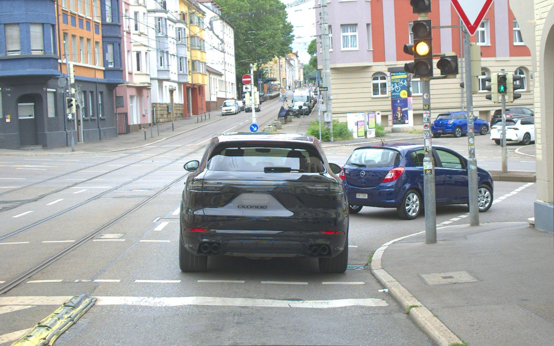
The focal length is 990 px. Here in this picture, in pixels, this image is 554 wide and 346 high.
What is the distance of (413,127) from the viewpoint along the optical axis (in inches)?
2506

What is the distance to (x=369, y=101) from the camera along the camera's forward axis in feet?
223

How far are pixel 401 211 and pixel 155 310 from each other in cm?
1042

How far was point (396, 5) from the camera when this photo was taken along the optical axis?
67.4m

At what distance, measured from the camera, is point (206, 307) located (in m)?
9.41

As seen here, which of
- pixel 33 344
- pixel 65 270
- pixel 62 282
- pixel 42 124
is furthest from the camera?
pixel 42 124

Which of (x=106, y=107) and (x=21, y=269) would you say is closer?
(x=21, y=269)

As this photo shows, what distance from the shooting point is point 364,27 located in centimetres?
6750

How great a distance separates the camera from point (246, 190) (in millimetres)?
10628

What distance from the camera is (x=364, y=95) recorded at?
223ft

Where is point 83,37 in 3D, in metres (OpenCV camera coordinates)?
(-12.63, -8.63, 65.13)

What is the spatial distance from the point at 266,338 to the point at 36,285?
12.4ft

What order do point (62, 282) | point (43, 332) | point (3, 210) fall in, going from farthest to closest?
point (3, 210)
point (62, 282)
point (43, 332)

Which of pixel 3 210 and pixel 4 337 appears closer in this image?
pixel 4 337

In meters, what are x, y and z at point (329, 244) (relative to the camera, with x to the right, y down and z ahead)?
(0.57, 0.79, 10.54)

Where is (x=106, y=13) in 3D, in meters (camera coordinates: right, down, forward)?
(-12.26, -11.29, 71.87)

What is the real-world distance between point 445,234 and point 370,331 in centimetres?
822

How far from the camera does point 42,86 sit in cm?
5619

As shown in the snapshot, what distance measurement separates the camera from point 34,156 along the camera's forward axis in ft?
150

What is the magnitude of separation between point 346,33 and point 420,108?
25.3ft

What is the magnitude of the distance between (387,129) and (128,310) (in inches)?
1974

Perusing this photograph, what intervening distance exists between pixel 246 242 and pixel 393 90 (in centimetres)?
5887
